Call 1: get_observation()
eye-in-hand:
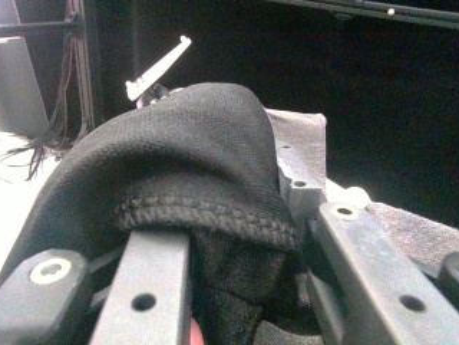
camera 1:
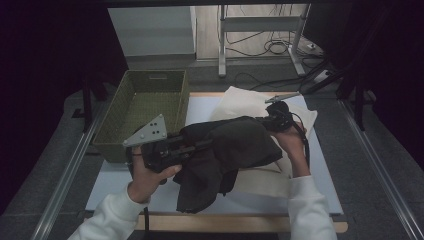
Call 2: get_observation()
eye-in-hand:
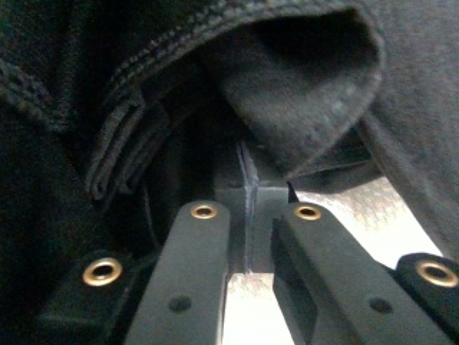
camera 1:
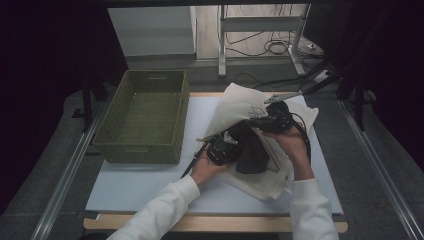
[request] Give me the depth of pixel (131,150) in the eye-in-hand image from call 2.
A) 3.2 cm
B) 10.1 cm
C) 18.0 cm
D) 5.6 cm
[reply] B)
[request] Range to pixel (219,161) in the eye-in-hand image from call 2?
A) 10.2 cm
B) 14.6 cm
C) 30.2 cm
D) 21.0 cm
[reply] A)
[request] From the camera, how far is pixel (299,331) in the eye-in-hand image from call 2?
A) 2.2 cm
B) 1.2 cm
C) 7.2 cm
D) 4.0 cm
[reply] C)
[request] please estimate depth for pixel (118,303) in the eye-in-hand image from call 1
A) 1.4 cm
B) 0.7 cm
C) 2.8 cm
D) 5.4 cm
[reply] D)
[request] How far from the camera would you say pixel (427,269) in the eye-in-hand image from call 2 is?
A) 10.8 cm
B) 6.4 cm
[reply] B)
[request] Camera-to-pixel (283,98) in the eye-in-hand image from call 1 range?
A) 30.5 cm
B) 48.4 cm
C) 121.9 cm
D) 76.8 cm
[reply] C)
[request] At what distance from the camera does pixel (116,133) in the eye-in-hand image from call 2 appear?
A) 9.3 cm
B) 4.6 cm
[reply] A)
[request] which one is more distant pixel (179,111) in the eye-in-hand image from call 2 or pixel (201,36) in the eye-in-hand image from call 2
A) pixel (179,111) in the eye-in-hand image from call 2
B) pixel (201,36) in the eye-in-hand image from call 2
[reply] A)
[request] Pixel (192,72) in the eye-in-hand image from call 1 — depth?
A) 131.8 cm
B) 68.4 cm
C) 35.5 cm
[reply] A)
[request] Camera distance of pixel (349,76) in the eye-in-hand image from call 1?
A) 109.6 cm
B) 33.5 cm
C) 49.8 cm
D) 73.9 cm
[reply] A)
